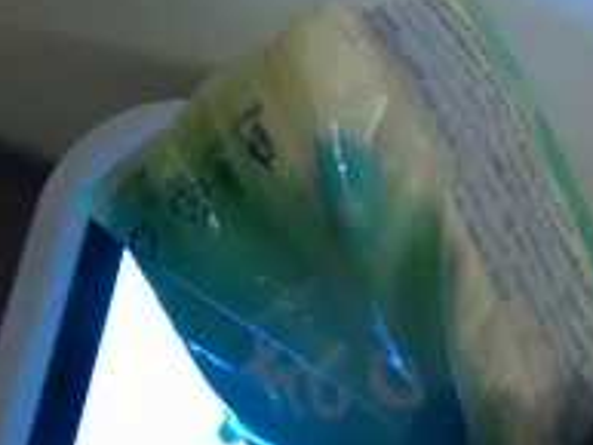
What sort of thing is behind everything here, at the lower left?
A bright, glowing panel with a pale rounded frame
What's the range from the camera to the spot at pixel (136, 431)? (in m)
0.167 m
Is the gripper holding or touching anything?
Apparently a plastic packet
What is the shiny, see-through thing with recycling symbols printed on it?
A plastic packet
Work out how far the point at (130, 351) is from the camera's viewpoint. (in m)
0.167 m
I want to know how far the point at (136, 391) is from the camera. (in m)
0.168 m
